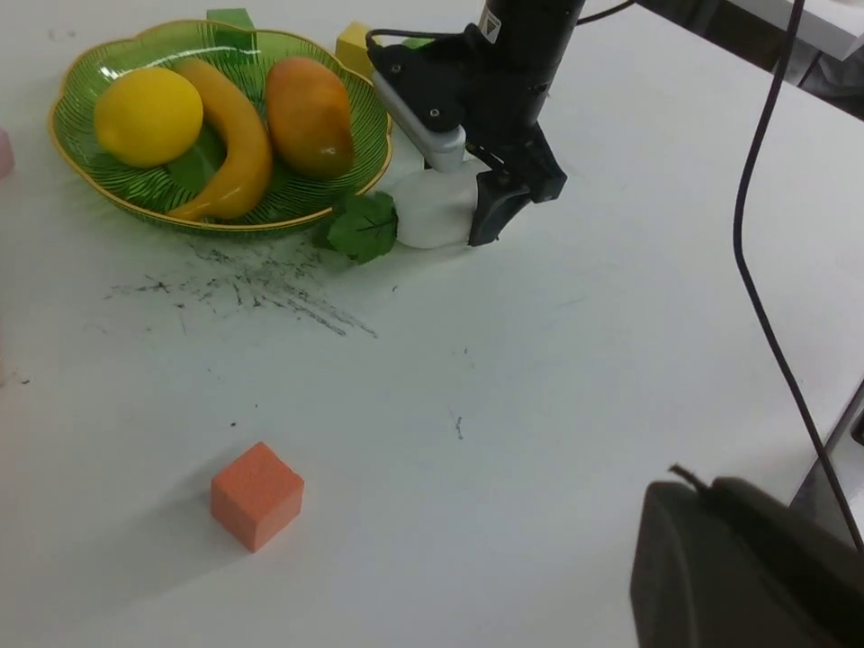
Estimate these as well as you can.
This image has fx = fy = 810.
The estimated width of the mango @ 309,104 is 5.9 centimeters.
